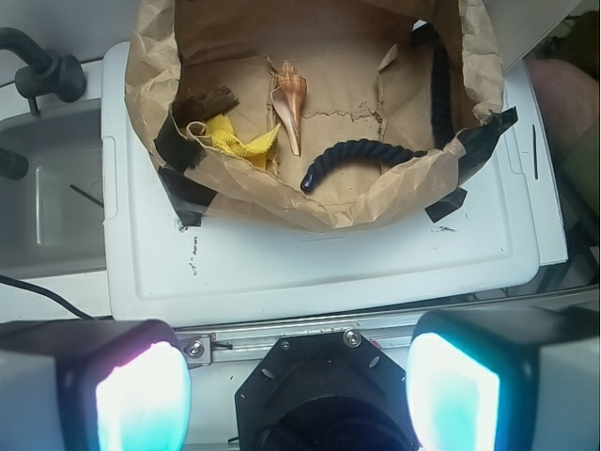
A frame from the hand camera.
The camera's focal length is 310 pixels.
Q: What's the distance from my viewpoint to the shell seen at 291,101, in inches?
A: 11.0
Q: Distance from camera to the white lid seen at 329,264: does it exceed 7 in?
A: Yes
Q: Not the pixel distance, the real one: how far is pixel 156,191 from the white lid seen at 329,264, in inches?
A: 7.0
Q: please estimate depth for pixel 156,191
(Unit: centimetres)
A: 29.2
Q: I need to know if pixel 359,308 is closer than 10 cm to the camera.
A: No
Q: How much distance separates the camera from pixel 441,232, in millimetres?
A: 286
